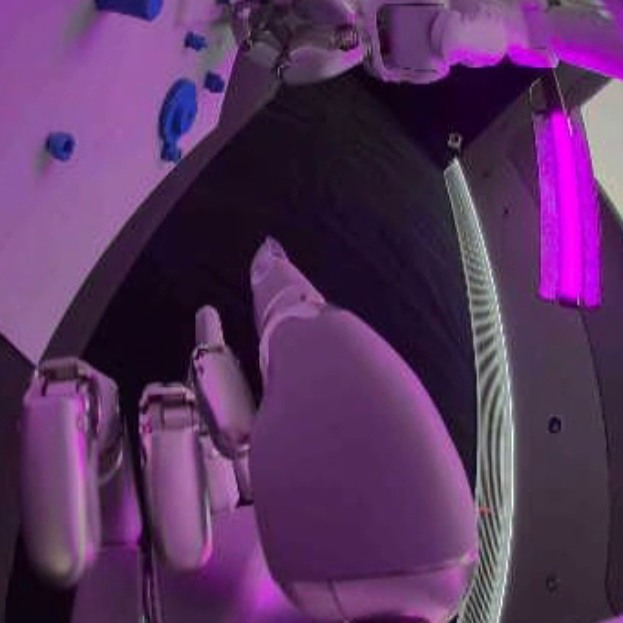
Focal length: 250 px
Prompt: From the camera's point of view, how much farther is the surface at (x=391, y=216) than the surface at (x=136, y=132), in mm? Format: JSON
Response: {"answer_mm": 1099}

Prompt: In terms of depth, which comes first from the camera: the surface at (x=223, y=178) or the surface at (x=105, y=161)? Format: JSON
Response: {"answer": "surface at (x=105, y=161)"}

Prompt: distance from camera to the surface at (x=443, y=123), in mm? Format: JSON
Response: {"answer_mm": 2069}

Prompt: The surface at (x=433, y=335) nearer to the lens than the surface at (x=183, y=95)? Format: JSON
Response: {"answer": false}

